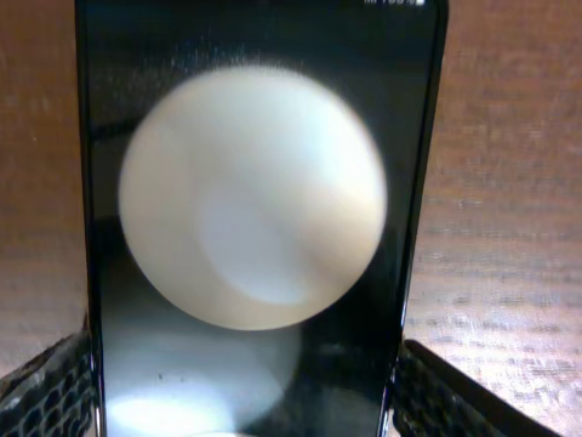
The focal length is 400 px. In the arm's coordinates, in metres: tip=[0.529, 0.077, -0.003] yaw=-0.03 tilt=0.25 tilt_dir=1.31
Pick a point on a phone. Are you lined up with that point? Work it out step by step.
Phone: at (194, 378)
Going straight down, the gripper lands at: (246, 358)
Offset right in the picture ~ -0.012 m
Offset up in the picture ~ 0.000 m
Picture right, in the arm's axes = (cos(yaw), sin(yaw)) = (cos(-0.03), sin(-0.03)) = (1.000, -0.030)
Picture up, in the arm's axes = (-sin(yaw), cos(yaw)) = (0.030, 1.000)
Move = offset right * picture right + offset up * picture up = -0.012 * (1.000, -0.030) + 0.000 * (0.030, 1.000) = (-0.012, 0.000) m
Target = tip + move = (0.529, 0.077) + (-0.012, 0.000) = (0.517, 0.077) m
Length of the move = sqrt((-0.012)**2 + 0.000**2) = 0.012 m
Lined up (within 0.02 m)? 0.012 < 0.02, so yes
